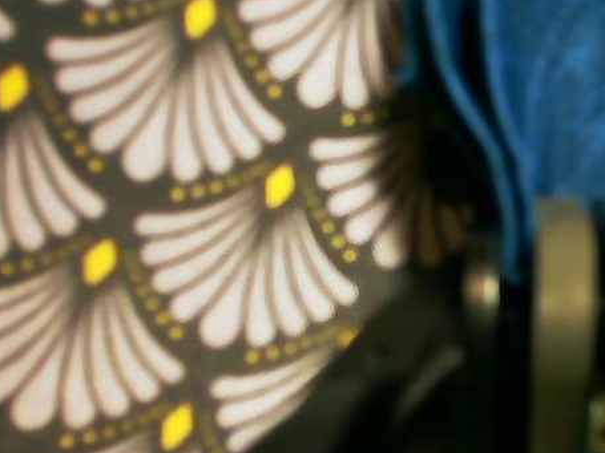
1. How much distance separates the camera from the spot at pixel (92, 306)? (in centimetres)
12 cm
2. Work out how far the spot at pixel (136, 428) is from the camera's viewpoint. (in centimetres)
12 cm
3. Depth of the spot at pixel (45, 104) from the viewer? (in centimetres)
13 cm
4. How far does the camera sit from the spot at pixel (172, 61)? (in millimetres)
125 mm
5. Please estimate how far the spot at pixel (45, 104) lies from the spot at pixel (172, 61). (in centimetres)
2 cm
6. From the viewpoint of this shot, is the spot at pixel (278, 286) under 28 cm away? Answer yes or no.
yes
